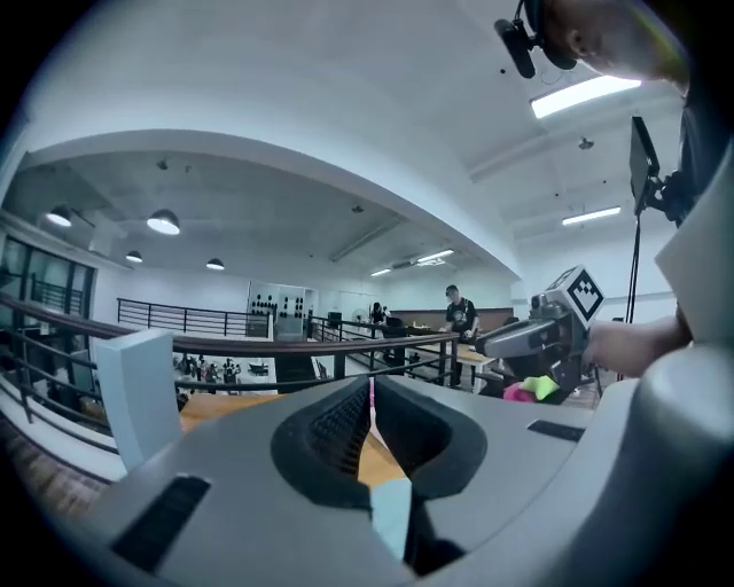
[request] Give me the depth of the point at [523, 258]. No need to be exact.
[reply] approximately 3.49 m
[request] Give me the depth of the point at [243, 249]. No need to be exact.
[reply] approximately 4.81 m
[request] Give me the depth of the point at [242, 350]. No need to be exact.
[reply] approximately 0.71 m
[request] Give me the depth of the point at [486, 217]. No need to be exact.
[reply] approximately 2.49 m
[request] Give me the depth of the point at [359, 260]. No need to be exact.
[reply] approximately 5.94 m
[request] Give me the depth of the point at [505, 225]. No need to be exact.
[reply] approximately 3.14 m
